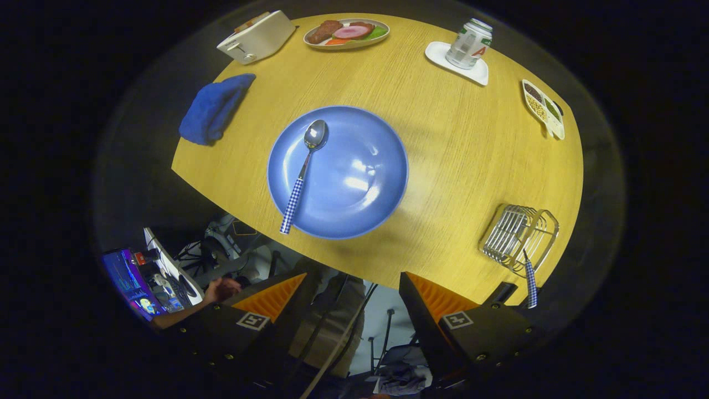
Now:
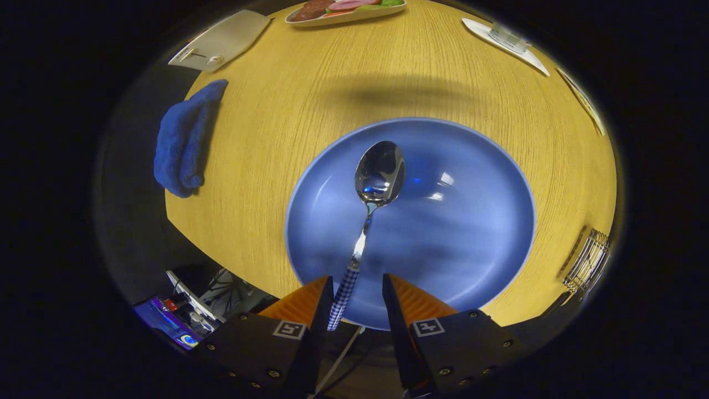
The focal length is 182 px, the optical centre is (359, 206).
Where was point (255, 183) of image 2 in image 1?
[259, 140]
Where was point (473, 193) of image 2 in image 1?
[376, 151]
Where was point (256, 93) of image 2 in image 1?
[274, 89]
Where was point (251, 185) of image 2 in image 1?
[256, 141]
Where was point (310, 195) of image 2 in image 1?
[290, 145]
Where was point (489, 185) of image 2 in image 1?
[385, 147]
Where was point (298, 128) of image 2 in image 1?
[293, 113]
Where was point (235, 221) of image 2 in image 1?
[237, 164]
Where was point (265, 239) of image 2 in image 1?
[254, 175]
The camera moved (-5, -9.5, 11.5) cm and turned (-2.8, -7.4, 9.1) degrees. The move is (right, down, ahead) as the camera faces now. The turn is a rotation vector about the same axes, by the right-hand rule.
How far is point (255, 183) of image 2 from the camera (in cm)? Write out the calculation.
In image 1: (259, 140)
Lens distortion: too large to triangulate
Estimated depth ≈ 17.4 cm
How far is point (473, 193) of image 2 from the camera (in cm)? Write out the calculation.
In image 1: (376, 151)
Lens distortion: too large to triangulate
Estimated depth ≈ 12.3 cm
